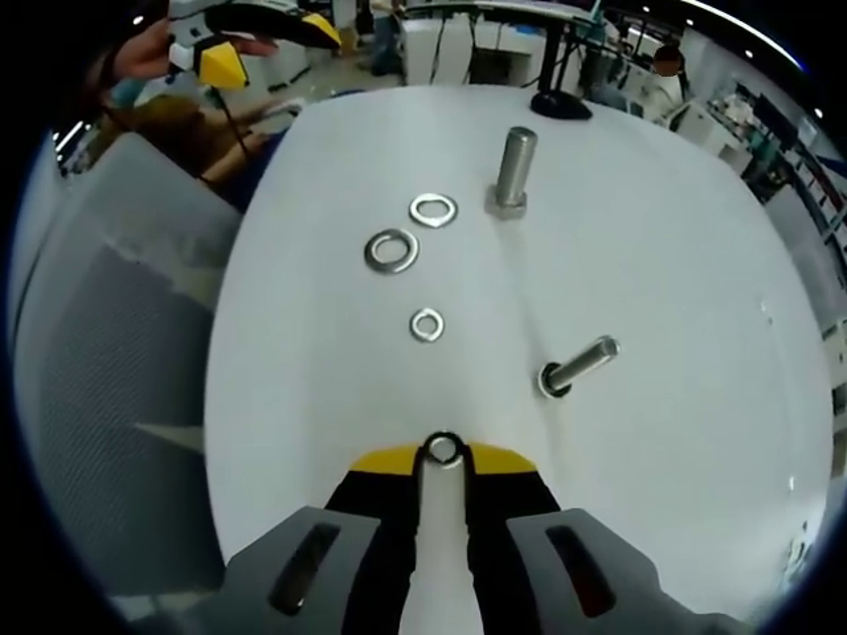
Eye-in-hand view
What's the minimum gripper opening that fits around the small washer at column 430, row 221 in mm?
35mm.
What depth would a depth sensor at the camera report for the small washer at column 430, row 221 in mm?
189mm.
